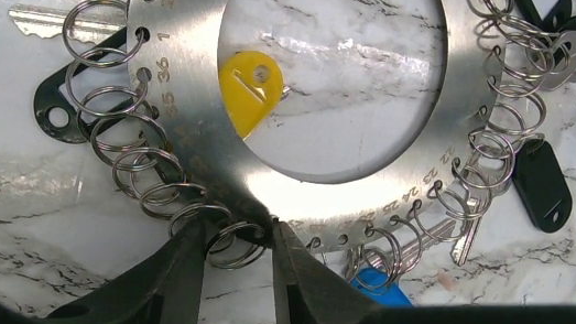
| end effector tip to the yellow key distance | 0.05 m |
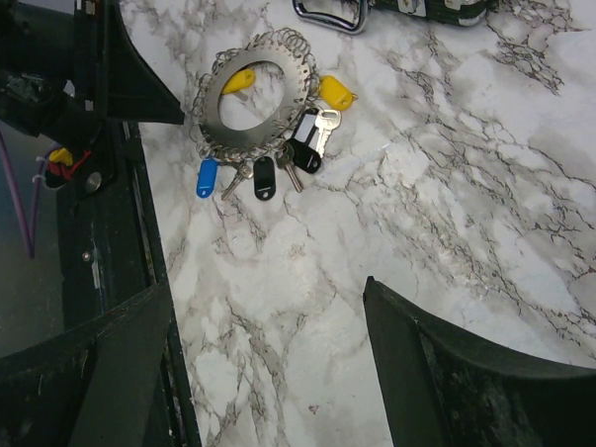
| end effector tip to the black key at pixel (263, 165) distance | 0.26 m |
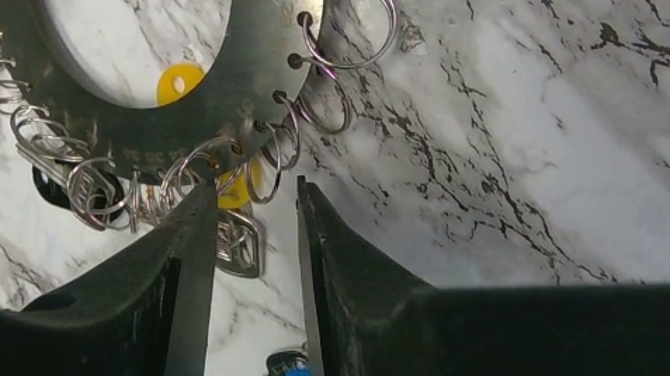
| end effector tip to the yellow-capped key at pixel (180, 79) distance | 0.05 m |
